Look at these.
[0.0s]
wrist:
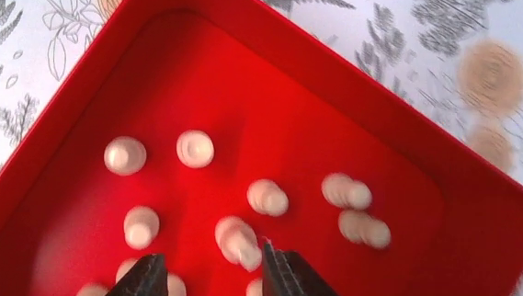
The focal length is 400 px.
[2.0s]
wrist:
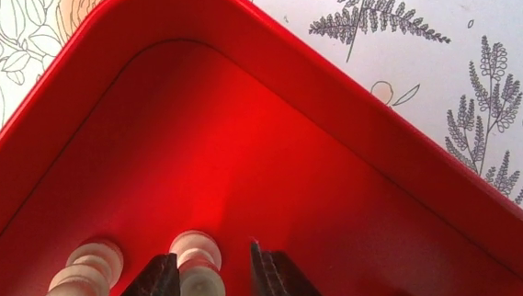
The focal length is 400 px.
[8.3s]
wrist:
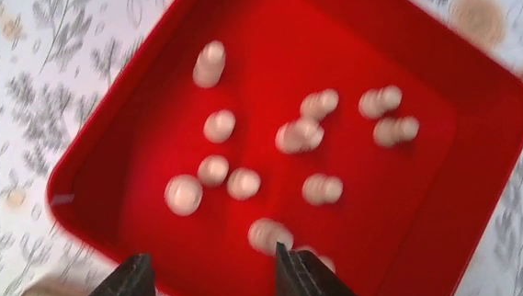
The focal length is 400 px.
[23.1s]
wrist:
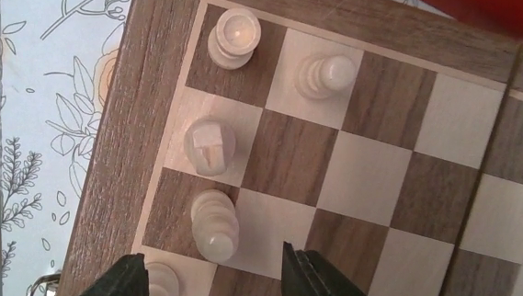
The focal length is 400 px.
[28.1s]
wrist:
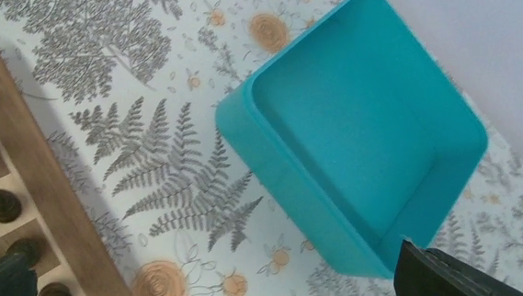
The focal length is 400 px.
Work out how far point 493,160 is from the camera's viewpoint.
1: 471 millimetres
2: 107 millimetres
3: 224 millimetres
1: 471 millimetres
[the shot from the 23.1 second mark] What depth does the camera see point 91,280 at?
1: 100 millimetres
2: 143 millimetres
2: 143 millimetres
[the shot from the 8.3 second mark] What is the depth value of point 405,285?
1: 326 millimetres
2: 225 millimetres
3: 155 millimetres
2: 225 millimetres
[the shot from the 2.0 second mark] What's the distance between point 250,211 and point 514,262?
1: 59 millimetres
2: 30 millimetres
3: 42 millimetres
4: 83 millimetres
4: 83 millimetres
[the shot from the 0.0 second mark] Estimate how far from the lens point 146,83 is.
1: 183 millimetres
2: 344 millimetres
1: 183 millimetres
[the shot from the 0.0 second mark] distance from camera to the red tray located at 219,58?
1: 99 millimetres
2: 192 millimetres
2: 192 millimetres
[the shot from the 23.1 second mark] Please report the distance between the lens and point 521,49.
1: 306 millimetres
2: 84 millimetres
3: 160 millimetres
3: 160 millimetres
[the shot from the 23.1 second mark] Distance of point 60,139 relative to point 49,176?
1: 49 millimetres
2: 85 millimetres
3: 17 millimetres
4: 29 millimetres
3: 17 millimetres
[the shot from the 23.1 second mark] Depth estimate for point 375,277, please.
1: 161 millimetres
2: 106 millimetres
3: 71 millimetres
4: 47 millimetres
1: 161 millimetres
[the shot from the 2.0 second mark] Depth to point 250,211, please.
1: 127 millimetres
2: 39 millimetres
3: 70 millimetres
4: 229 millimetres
1: 127 millimetres
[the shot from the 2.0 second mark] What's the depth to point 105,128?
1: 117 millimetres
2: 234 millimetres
1: 117 millimetres
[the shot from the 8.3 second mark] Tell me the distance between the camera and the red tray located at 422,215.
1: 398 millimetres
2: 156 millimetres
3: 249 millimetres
3: 249 millimetres
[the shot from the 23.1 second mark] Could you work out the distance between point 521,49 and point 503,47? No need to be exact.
8 millimetres
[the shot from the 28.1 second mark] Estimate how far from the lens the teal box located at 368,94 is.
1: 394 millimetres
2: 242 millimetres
1: 394 millimetres
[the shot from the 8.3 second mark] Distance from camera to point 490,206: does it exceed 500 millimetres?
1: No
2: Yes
1: No
